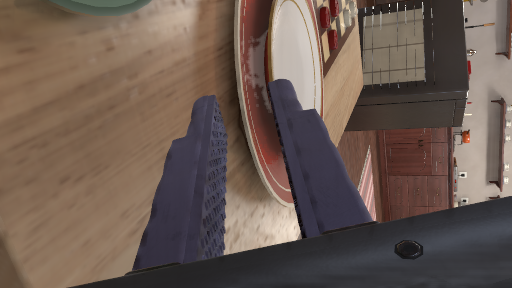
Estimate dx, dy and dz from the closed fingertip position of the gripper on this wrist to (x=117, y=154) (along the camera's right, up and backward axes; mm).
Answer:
(-67, -22, -7)

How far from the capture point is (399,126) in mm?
1805

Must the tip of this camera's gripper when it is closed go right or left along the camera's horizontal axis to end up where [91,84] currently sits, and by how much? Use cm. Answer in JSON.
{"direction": "left", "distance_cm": 7.4}

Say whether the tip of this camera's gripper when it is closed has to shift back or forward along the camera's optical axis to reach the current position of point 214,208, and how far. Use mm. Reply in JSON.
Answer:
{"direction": "back", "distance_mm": 75}

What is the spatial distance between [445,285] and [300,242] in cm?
2.6

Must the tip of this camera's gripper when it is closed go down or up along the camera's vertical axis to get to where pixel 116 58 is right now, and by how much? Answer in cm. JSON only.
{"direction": "up", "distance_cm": 2.7}

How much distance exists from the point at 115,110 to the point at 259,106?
0.593 ft

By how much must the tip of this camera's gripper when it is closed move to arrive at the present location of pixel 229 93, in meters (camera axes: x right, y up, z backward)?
(-0.017, 0.024, -0.131)

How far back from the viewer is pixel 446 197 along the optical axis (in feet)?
16.469

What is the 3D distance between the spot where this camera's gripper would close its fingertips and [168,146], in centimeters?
7.2

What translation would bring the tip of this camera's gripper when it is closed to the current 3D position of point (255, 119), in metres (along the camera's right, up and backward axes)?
(0.004, 0.004, -0.145)

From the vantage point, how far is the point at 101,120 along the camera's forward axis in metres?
0.204

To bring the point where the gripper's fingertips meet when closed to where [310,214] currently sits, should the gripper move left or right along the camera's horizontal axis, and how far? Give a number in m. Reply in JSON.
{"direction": "right", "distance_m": 0.018}

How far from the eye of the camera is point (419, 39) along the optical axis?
60.67 inches

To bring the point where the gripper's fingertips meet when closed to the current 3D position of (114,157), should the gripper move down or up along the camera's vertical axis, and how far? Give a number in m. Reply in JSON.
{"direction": "down", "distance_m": 0.024}

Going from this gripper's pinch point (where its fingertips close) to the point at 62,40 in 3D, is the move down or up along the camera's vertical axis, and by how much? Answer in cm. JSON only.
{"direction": "up", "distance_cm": 2.9}

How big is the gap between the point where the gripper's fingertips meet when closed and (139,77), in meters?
0.069

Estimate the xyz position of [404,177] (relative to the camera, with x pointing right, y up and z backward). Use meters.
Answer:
(1.825, -0.412, -5.101)

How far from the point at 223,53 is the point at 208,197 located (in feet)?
0.727

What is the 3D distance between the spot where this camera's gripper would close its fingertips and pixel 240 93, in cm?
10.8
